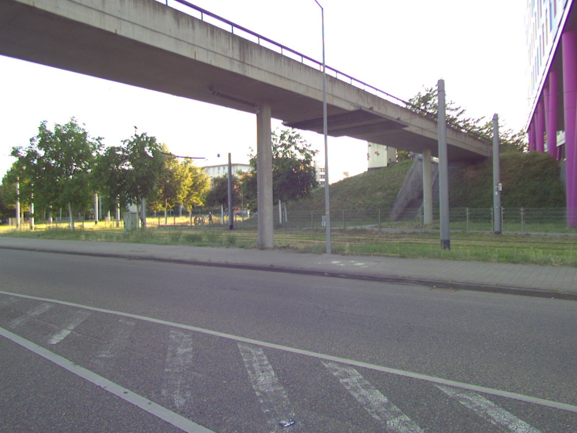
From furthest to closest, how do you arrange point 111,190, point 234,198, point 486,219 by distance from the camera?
point 234,198 → point 486,219 → point 111,190

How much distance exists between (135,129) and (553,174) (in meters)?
31.4

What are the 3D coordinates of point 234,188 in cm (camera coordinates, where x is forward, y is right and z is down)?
(4175, -535, -266)

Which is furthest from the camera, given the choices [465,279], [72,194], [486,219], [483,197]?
[483,197]

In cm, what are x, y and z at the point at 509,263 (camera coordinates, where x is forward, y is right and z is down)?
(1137, 583, 119)

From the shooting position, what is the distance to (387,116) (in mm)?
22598

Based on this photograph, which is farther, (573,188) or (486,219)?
(486,219)

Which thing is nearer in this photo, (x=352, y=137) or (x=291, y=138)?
(x=352, y=137)

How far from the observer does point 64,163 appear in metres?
26.6

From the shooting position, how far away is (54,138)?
91.1 feet

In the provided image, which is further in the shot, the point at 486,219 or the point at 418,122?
the point at 486,219

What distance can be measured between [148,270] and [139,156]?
47.6 ft

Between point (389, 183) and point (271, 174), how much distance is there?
90.1ft

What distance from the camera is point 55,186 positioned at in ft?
90.3

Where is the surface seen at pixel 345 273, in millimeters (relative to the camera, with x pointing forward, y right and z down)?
(10489, 1397, 1363)

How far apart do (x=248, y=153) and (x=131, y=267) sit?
83.8ft

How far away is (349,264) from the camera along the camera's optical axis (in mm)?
11986

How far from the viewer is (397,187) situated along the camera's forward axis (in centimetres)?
4132

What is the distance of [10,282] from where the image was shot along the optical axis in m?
9.41

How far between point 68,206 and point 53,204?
1133mm

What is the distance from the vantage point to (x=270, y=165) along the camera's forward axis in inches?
683

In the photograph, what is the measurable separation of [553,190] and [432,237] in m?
14.5

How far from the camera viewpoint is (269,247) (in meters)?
17.2
